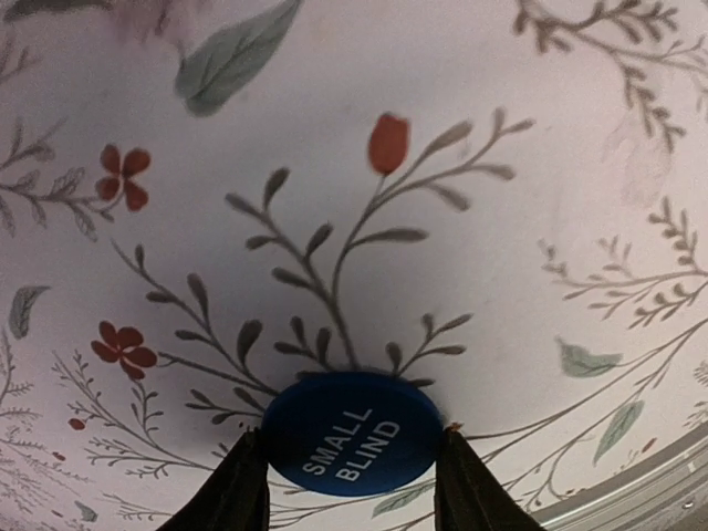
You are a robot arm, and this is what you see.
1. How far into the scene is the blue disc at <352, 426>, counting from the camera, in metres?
0.087 m
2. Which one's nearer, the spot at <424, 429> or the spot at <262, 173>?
the spot at <262, 173>
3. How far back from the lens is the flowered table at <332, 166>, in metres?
0.068 m
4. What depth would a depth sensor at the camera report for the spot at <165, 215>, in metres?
0.071 m
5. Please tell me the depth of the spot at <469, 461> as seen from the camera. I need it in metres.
0.073 m
